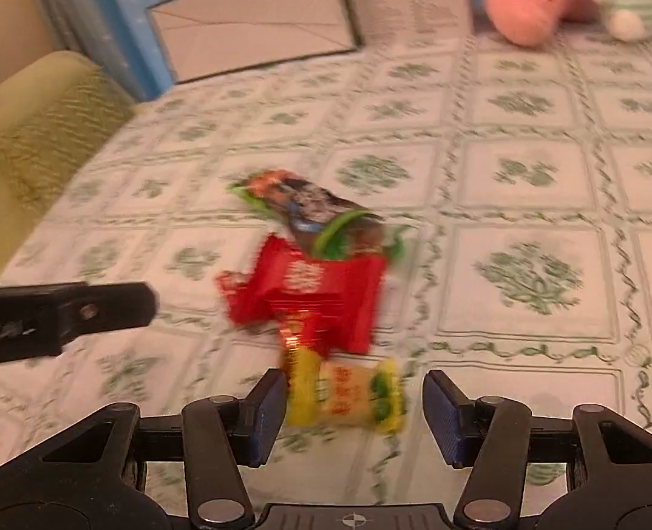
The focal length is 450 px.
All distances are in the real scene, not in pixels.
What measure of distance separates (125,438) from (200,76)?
587 millimetres

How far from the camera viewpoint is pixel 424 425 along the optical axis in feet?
0.547

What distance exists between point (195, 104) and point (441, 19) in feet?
0.987

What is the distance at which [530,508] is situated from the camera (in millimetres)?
125

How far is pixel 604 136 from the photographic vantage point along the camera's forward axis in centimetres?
25.9

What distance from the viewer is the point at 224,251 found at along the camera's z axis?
282mm

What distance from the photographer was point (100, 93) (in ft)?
3.618

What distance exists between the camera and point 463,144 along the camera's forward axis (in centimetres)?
29.3

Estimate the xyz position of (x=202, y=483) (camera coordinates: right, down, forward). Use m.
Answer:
(-0.020, 0.034, 0.064)

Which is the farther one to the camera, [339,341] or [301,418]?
[339,341]

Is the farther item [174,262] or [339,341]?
[174,262]

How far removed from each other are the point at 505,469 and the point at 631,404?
11.9 cm

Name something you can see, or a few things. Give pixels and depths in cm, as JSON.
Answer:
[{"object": "yellow-green candy", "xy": [346, 394], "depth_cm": 16.9}, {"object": "red packet", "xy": [315, 297], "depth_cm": 19.8}, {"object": "long green-and-dark packet", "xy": [308, 210], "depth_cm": 26.1}]

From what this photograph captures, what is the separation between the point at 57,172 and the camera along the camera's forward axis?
101.4cm

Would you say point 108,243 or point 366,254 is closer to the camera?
point 366,254

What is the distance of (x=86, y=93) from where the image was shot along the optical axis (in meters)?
1.074

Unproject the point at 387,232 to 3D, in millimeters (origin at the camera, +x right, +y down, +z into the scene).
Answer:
(31, -17, 233)

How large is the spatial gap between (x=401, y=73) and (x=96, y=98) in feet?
3.362
